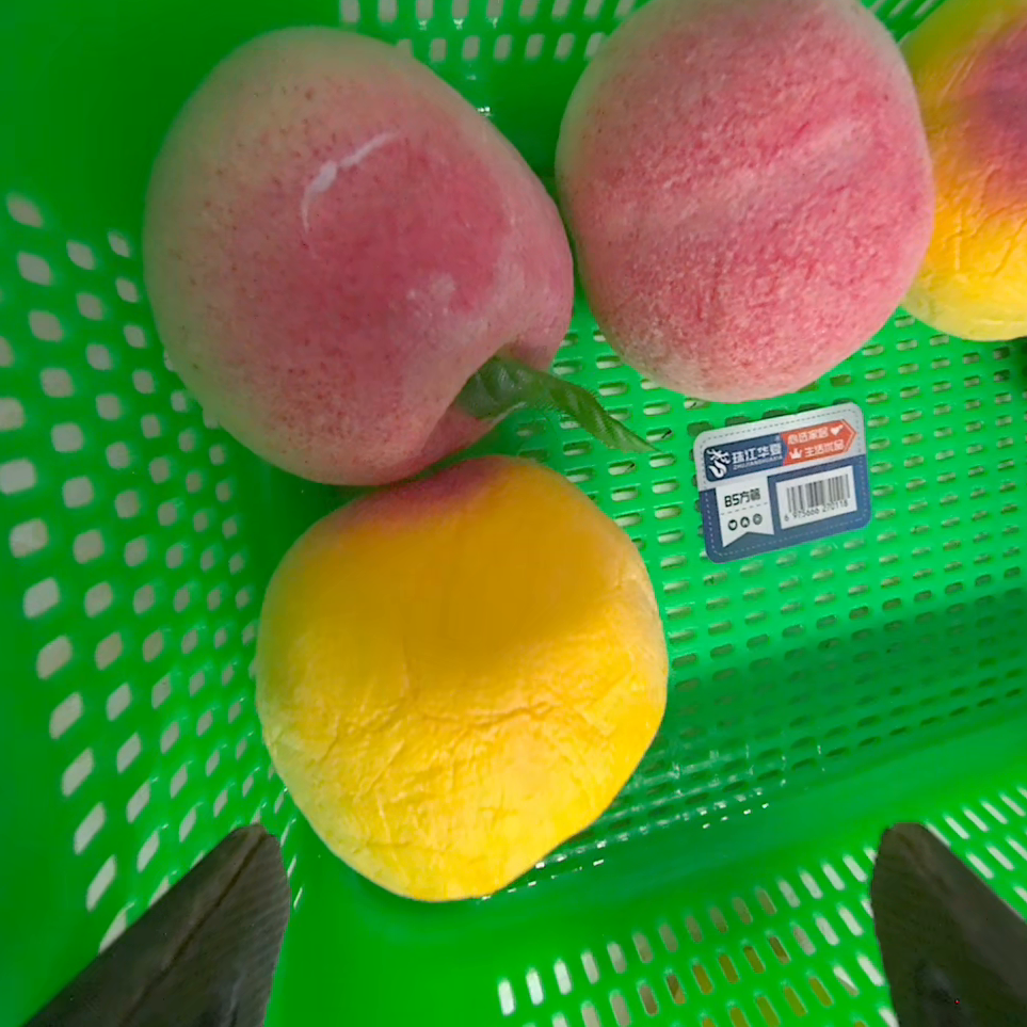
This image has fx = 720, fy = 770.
[INFO] the small label seen at (777, 471) width across (mm): 33
[INFO] the small label seen at (777, 471) depth (mm): 196
